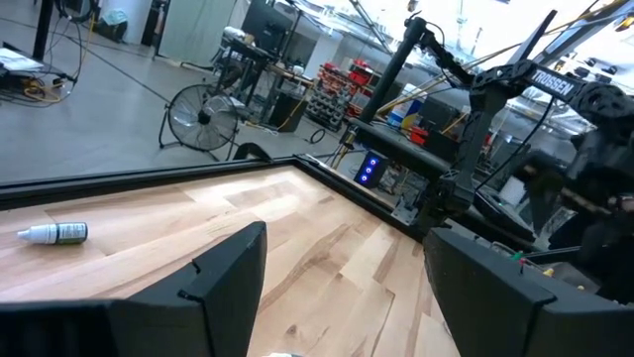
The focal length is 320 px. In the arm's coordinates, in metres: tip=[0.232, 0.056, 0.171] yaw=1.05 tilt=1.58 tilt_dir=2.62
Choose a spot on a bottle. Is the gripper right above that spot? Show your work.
Bottle: pixel (62, 233)
Where the gripper would land: below the picture
Gap right in the picture ≈ -0.191 m
Gap up in the picture ≈ 0.166 m
Picture right, in the arm's axes = (cos(yaw), sin(yaw)) = (cos(1.05), sin(1.05)) = (0.498, 0.867)
Picture up, in the arm's axes = (-sin(yaw), cos(yaw)) = (-0.867, 0.498)
Move = gap right × picture right + gap up × picture up = -0.191 × (0.498, 0.867) + 0.166 × (-0.867, 0.498) = (-0.239, -0.083) m
New position = tip + move = (0.232, 0.056) + (-0.239, -0.083) = (-0.007, -0.027) m
Distance to move = √((-0.239)² + (-0.083)²) = 0.253 m
Lined up (within 0.02 m)? 0.253 ≥ 0.02, so no
